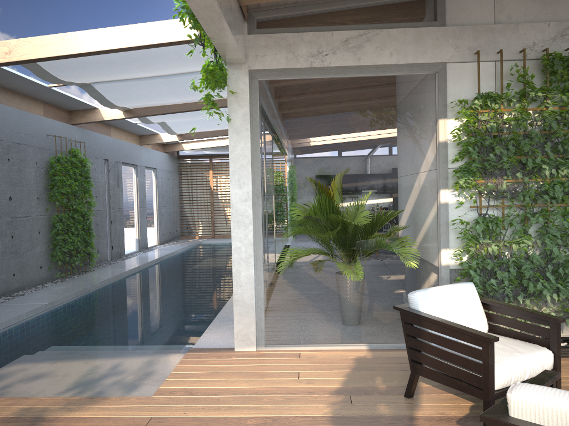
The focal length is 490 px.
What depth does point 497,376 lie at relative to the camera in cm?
299

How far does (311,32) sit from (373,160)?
1.32 metres

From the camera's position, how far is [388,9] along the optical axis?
4568 mm

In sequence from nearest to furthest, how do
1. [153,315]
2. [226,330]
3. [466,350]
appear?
[466,350] → [226,330] → [153,315]

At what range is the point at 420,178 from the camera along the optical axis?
15.1ft

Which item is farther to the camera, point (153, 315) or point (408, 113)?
point (153, 315)

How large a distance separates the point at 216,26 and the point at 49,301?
551 centimetres

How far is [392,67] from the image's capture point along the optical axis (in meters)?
4.54

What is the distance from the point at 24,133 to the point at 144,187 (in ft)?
20.2

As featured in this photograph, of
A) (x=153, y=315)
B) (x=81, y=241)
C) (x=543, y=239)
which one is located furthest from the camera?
(x=81, y=241)

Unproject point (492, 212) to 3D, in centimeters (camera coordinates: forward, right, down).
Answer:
(456, 192, 0)

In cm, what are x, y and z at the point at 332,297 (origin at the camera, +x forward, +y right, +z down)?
(468, 46, 81)

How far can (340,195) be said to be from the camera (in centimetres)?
465

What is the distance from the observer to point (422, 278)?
4.64 meters

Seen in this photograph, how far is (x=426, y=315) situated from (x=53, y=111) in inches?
343

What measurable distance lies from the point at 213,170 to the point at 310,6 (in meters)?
14.0

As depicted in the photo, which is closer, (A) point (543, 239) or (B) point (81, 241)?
(A) point (543, 239)

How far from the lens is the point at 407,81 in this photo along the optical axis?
458 centimetres

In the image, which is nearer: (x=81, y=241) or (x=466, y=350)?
(x=466, y=350)

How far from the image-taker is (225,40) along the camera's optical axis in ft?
12.8

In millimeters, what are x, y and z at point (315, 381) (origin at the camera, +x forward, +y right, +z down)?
(3858, 246, 1325)

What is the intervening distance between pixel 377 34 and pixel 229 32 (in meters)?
1.53

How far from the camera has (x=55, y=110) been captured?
9.69 meters
